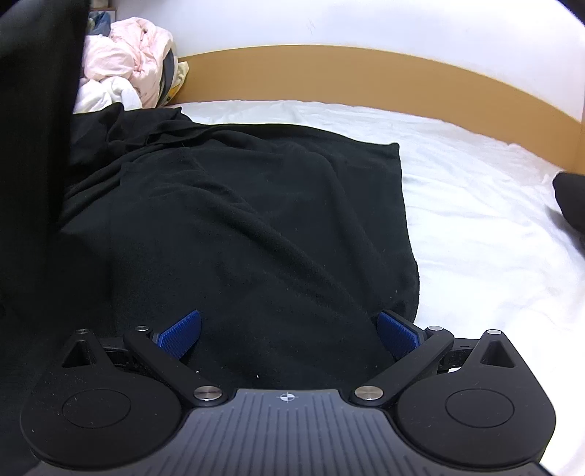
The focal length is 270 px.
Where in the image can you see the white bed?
(475, 205)

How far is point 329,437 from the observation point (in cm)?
4.5

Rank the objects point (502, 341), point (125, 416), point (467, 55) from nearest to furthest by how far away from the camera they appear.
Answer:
point (125, 416) → point (502, 341) → point (467, 55)

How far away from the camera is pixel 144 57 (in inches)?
24.98

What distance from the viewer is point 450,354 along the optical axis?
79 millimetres

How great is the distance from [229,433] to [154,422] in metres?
0.017

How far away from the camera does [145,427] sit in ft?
0.136

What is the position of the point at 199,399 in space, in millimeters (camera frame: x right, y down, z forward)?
(-23, 37, 55)

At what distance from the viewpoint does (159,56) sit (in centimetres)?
63.4

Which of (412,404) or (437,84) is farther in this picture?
(437,84)

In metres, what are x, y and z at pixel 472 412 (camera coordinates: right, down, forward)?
(0.044, 0.039, 0.045)

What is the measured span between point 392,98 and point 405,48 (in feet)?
0.569

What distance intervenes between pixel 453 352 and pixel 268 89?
800mm

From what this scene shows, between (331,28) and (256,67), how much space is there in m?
0.256

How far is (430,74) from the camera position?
0.564 metres

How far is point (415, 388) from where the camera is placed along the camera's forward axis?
0.185 feet

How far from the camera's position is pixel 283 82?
66.2cm
